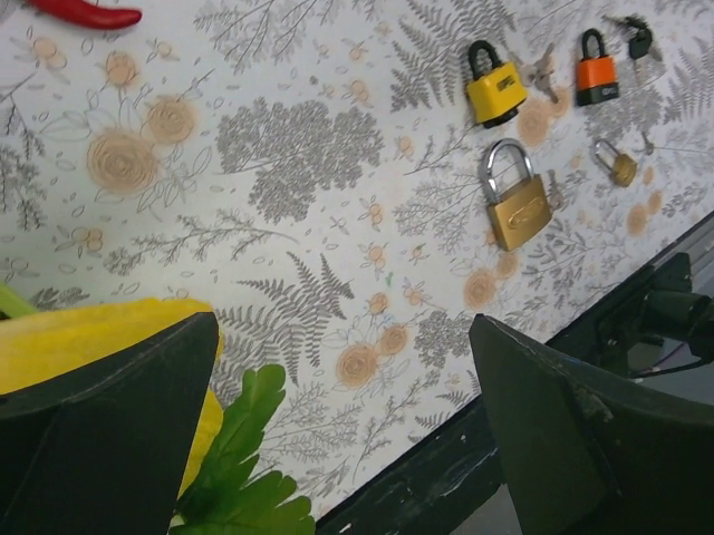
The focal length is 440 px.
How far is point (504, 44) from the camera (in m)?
0.394
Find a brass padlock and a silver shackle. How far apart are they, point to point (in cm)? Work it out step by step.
Brass padlock: at (519, 212), depth ≈ 42.0 cm
Silver shackle: at (489, 183), depth ≈ 41.2 cm
Offset in the image plane ≈ 4.1 cm
Depth offset = 42.0 − 41.2 = 0.8 cm
Distance = √(offset in the image plane² + depth offset²) = √(4.1² + 0.8²) = 4.2 cm
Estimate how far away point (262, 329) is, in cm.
33.5
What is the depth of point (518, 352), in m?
0.111
